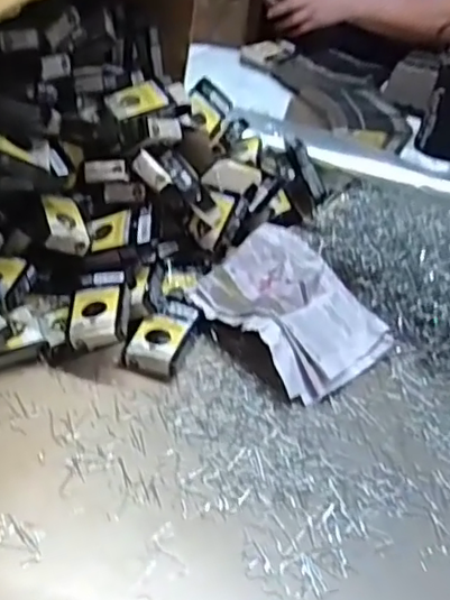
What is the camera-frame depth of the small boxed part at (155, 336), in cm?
67.1
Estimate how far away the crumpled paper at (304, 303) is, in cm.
69.0
